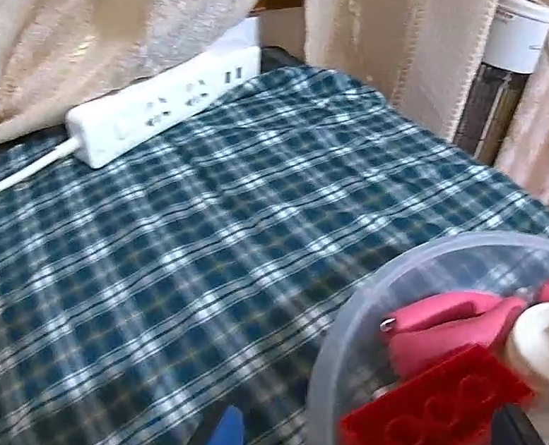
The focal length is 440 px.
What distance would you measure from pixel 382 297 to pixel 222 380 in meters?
0.081

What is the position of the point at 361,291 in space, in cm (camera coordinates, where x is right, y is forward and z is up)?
(3.8, 18.5, -3.0)

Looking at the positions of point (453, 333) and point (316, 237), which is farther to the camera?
point (316, 237)

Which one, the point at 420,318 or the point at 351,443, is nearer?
the point at 351,443

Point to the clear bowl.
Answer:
[333,350]

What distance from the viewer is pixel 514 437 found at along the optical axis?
0.270ft

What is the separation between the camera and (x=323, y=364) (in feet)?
0.520

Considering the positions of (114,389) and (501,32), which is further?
(501,32)

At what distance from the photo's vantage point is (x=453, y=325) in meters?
0.162

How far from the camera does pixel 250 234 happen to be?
0.257 m

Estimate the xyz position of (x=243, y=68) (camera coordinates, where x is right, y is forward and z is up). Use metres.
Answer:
(-0.033, 0.391, 0.145)

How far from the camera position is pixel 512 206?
0.280 m

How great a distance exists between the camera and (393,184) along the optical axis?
0.971ft

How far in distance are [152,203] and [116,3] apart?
6.93 inches

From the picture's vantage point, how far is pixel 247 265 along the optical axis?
0.783 feet

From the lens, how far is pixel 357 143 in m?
0.336

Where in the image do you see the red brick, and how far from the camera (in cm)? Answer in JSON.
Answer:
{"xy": [433, 429], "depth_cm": 12.1}

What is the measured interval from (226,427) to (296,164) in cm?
23.3

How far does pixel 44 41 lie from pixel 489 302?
0.401 metres
